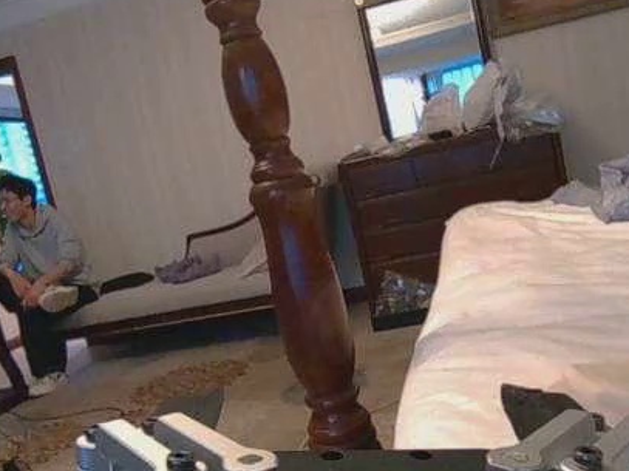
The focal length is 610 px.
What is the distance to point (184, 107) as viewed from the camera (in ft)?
12.673

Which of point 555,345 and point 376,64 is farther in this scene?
point 376,64

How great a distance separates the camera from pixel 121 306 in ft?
11.098

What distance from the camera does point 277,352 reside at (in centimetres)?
303.8

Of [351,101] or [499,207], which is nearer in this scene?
[499,207]

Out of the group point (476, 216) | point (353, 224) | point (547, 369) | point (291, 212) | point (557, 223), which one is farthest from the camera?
point (353, 224)

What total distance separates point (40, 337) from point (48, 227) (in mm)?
645

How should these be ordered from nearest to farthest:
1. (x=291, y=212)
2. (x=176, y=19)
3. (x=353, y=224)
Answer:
1. (x=291, y=212)
2. (x=353, y=224)
3. (x=176, y=19)

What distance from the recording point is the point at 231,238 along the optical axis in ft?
12.494

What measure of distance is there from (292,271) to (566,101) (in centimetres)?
302.1

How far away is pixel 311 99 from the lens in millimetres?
3667

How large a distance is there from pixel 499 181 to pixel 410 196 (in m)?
0.456

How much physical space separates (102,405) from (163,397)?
0.967 ft

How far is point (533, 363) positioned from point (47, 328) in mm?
3060

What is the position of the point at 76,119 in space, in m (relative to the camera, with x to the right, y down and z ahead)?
(-1.550, -0.755, 4.041)

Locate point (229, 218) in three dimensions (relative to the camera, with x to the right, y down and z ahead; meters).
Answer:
(-0.534, -0.106, 3.891)

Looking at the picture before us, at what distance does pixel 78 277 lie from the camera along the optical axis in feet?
11.216

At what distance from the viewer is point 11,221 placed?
11.154 ft

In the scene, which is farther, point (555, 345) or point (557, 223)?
point (557, 223)

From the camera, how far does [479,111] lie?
3.107 metres

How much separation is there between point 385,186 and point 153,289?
142.2 centimetres

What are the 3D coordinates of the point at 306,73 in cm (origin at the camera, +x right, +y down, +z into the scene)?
(-4.2, -96.1, 365.2)

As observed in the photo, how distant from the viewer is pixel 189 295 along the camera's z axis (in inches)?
129.71
